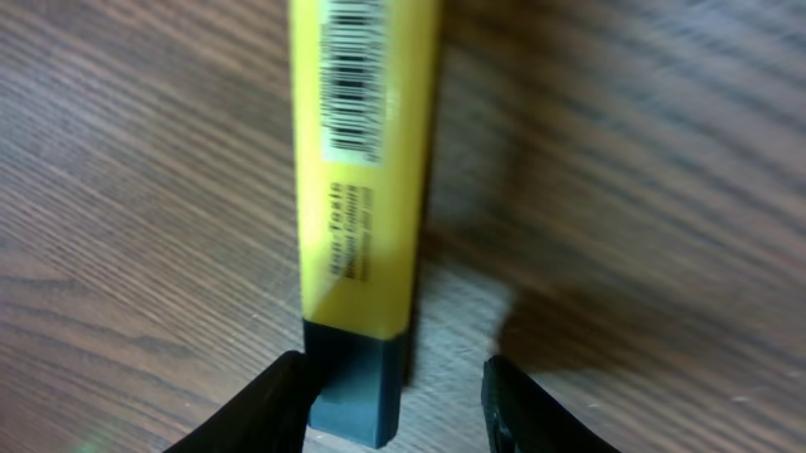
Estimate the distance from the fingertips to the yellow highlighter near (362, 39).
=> I estimate 7.1 cm.
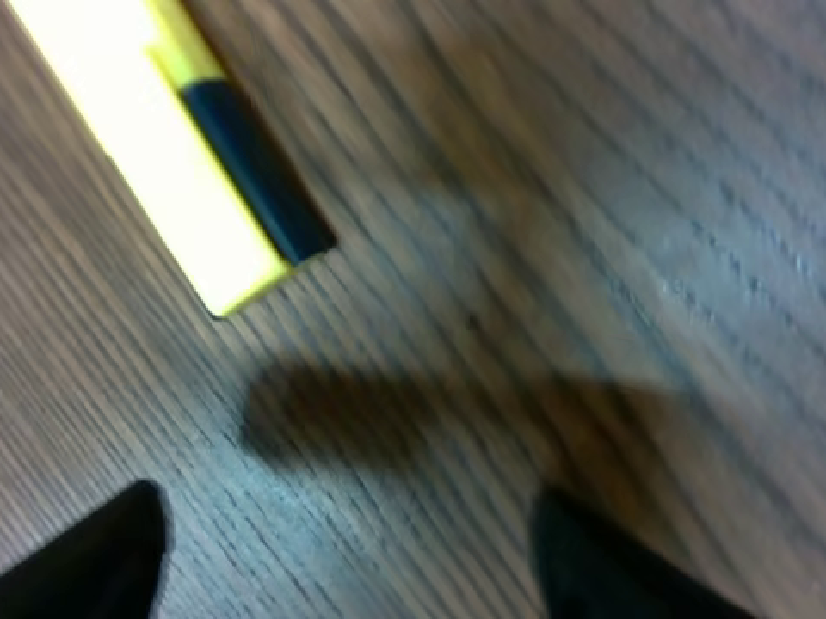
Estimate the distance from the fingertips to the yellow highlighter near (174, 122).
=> I estimate 7.5 cm.
